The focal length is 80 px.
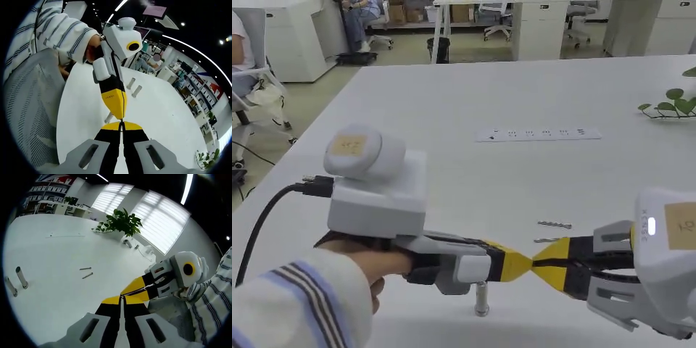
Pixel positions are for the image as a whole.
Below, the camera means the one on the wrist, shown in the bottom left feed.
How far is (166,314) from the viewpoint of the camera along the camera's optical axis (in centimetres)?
21.8

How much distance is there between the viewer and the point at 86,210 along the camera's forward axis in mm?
2267

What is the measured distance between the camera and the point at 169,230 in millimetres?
1857

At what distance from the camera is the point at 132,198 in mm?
2069

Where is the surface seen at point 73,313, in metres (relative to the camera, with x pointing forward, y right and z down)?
(0.134, -0.119, 0.127)

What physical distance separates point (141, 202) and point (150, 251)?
199.8 centimetres

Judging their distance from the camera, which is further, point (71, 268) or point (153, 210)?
point (153, 210)

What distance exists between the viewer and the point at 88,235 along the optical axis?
528mm

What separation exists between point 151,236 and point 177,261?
234.2cm

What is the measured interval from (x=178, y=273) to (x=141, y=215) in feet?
8.593

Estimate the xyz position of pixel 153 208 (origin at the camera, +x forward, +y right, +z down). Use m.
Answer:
(1.889, 1.077, -1.771)

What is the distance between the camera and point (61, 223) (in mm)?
430

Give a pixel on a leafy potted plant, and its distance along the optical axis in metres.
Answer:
(121, 221), 0.696 metres

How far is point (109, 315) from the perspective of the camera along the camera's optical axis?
6.2cm

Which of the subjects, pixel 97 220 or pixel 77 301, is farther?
pixel 97 220

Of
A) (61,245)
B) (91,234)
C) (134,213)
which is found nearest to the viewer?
(61,245)

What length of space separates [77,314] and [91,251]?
0.321m

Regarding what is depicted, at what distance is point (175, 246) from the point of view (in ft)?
6.161
